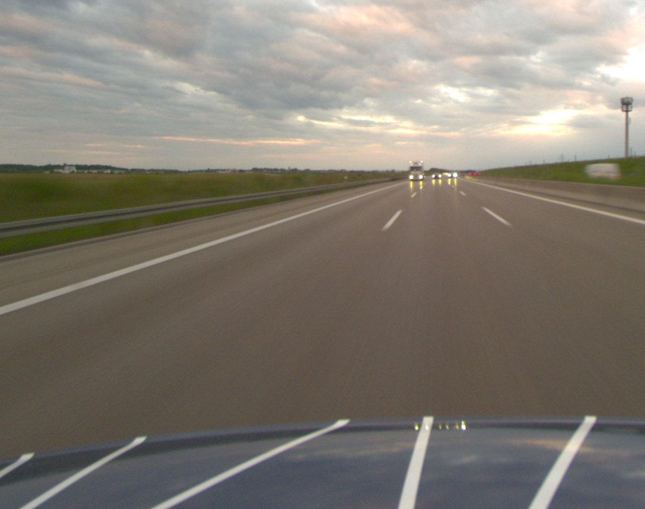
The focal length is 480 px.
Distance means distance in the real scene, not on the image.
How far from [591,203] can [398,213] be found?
8.54m

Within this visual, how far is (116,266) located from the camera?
1070 cm

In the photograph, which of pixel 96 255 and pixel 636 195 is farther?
pixel 636 195

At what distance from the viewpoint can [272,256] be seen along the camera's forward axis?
10699 millimetres

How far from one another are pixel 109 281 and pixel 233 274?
1.98 meters

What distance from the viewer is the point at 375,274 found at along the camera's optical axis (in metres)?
8.13

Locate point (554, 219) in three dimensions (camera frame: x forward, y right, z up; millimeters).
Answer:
(14244, 7448, 1006)

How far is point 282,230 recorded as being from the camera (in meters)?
15.4

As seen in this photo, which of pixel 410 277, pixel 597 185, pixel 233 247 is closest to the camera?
pixel 410 277

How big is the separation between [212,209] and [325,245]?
11264 mm

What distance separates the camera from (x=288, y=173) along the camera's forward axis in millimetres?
41177

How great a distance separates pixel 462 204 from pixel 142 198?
14.1 meters

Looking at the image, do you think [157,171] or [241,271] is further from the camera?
[157,171]

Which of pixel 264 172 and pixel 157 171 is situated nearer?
pixel 157 171

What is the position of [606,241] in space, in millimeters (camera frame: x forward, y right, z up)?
(9772, 6363, 220)

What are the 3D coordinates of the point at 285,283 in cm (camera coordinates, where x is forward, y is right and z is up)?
(803, -49, -41)

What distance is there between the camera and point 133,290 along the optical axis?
8.43 m

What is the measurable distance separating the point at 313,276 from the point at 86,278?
4061mm

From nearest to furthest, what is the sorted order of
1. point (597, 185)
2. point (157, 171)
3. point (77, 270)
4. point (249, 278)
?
point (249, 278)
point (77, 270)
point (597, 185)
point (157, 171)

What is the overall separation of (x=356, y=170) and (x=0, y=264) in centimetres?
6477

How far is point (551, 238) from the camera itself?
35.0 ft

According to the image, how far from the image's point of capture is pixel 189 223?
18.4 metres

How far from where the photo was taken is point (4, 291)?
29.5 feet
